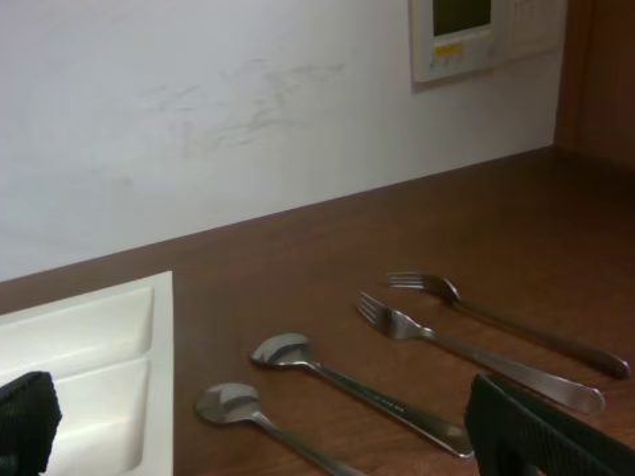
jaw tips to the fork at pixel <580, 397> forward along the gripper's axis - 13.7 centimeters
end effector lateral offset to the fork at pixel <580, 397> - 20.9 centimeters right
